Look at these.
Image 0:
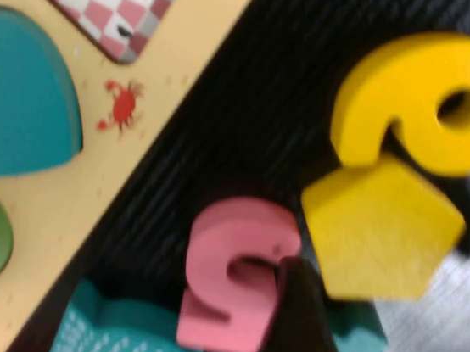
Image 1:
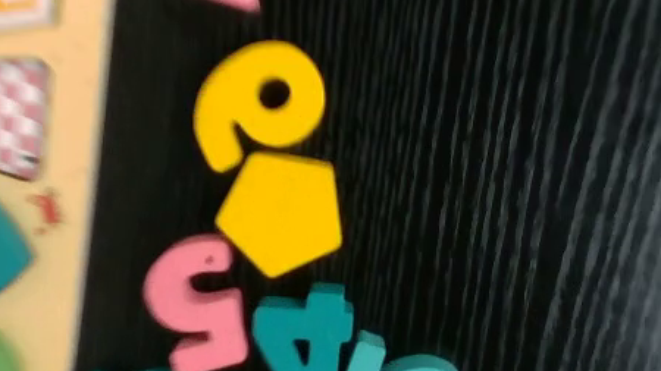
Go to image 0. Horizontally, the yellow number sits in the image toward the right.
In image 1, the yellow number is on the left.
